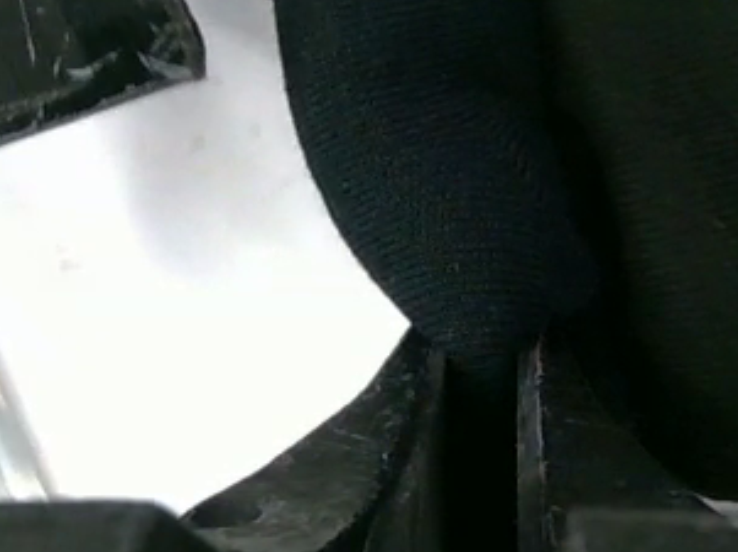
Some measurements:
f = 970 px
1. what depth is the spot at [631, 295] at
Roughly 4.9 inches
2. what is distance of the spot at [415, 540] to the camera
Roughly 2.8 inches
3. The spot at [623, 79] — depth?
Roughly 4.8 inches
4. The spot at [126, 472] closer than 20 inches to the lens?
Yes
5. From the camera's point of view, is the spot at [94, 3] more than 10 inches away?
No
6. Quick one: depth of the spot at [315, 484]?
Roughly 3.3 inches
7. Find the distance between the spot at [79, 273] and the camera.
Roughly 11.5 inches
